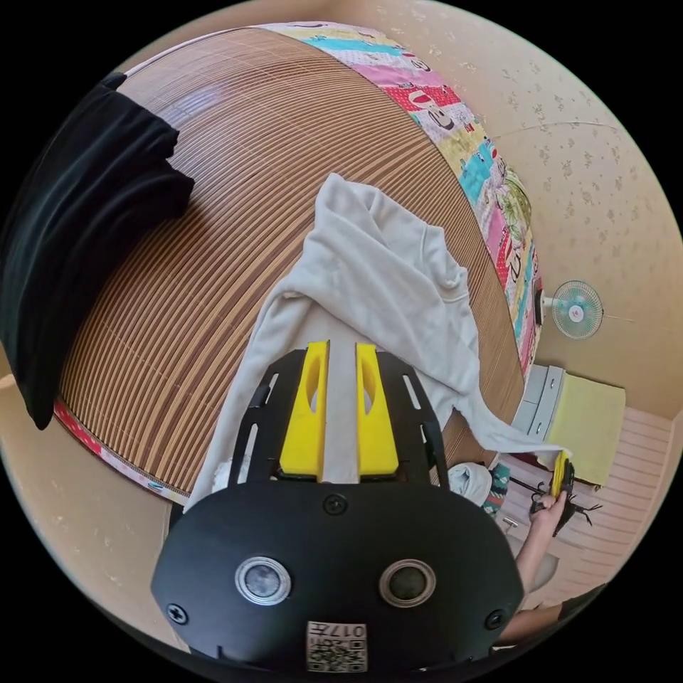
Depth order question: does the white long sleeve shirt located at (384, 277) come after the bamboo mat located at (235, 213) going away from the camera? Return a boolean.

True

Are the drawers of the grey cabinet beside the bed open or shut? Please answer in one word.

Shut

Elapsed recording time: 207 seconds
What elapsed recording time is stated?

207 seconds

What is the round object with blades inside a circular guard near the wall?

It is an electric fan.

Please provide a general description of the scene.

A black and yellow gripper is positioned over a bed covered with a brown slatted mat, on which light and dark garments lie. A person's arm at the lower right holds another yellow and black gripper by a sleeve. Patterned wallpaper and a fan are visible in the background.

